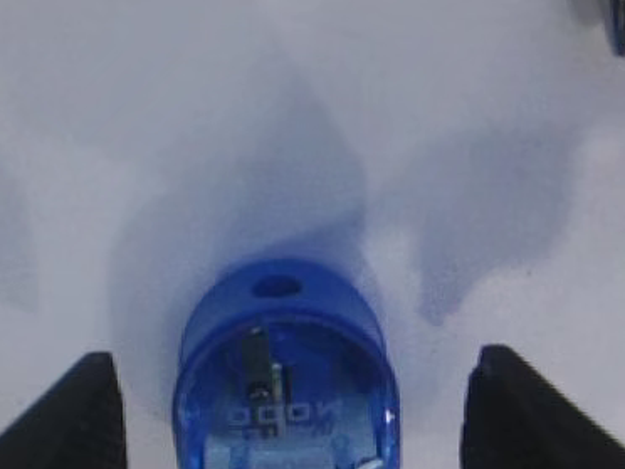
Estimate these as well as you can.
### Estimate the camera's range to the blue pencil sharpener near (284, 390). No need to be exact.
13 centimetres

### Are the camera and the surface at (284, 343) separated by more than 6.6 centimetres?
yes

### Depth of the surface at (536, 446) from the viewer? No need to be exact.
9 centimetres

